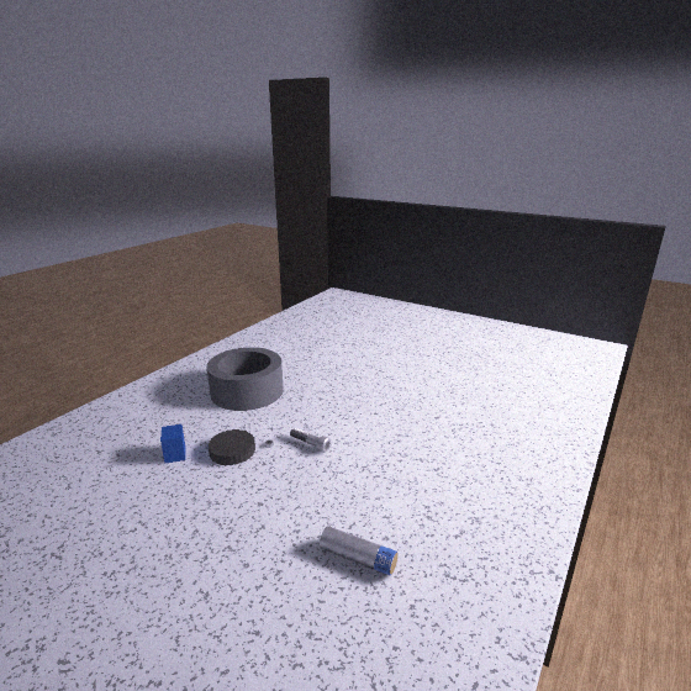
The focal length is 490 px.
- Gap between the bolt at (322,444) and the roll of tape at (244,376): 8.6 centimetres
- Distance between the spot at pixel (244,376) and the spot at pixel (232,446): 11.4 centimetres
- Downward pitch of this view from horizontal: 25 deg
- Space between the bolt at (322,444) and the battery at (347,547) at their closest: 12.9 centimetres
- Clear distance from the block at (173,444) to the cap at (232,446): 2.7 centimetres
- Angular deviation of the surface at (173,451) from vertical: 0 deg
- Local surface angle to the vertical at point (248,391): 0 deg
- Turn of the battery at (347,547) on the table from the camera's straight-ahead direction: 64 deg
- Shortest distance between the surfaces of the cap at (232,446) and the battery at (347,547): 15.6 centimetres
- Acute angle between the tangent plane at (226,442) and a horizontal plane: 0 deg
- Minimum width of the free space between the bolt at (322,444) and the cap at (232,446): 4.4 centimetres
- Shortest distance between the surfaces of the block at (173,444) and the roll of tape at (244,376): 9.1 centimetres
